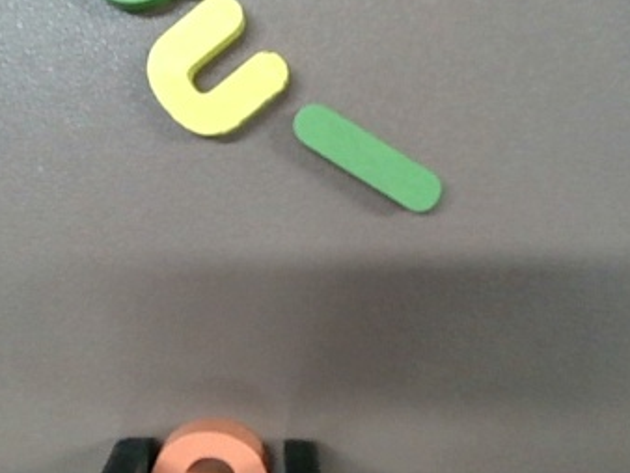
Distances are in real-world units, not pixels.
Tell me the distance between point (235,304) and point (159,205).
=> 2.6 centimetres
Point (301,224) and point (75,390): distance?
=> 6.0 centimetres
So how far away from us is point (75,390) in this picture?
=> 15.3 centimetres
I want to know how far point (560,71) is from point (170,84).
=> 7.9 centimetres
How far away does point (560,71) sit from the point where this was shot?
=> 15.0 centimetres
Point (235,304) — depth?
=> 15.2 centimetres
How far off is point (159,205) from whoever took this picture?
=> 15.0 centimetres
